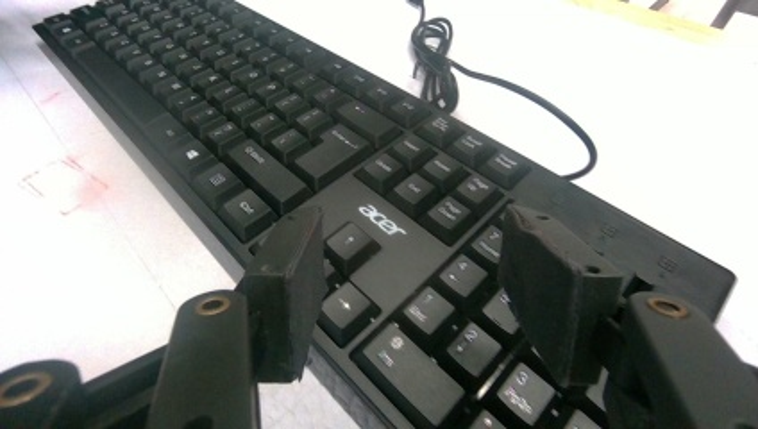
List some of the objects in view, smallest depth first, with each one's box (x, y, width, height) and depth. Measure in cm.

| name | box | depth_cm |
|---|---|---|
| black keyboard | [34, 0, 701, 427] | 20.3 |
| black coiled cable | [411, 0, 186, 181] | 29.6 |

